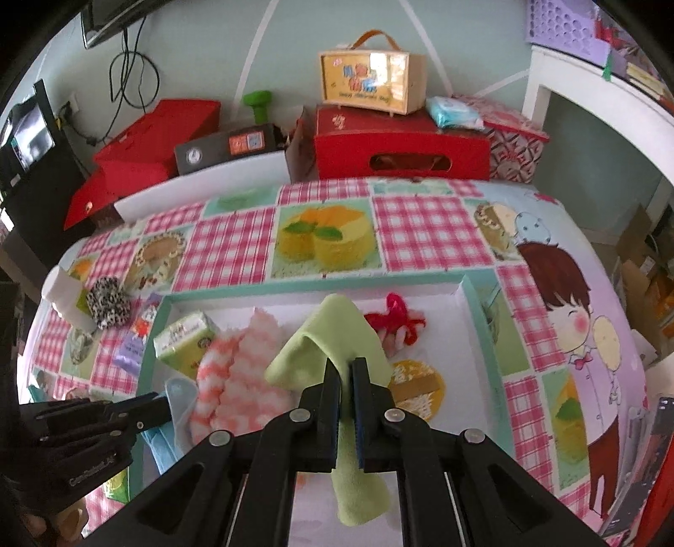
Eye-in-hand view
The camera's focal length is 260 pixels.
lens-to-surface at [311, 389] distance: 10.0 centimetres
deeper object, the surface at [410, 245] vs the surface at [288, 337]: the surface at [410, 245]
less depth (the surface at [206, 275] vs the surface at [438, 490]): the surface at [438, 490]
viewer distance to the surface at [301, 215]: 29.4 centimetres
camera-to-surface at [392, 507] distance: 12.9 centimetres
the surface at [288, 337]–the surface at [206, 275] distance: 12.8 centimetres
